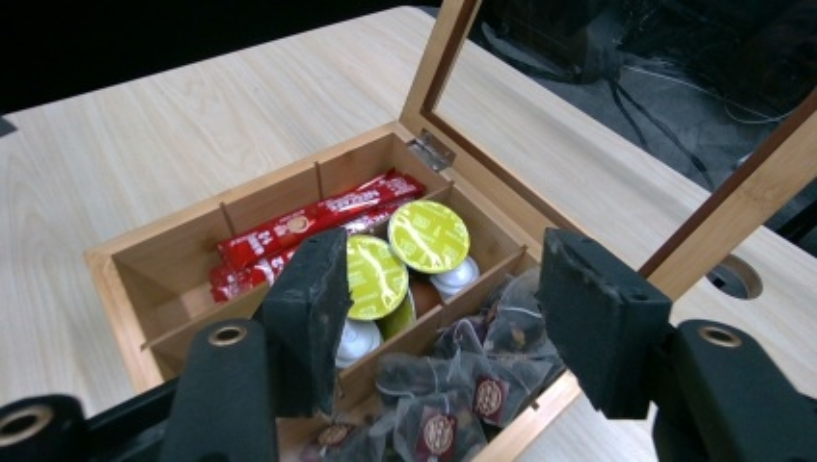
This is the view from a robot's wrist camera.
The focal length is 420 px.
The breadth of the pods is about 5 cm.
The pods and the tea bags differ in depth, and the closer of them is the tea bags.
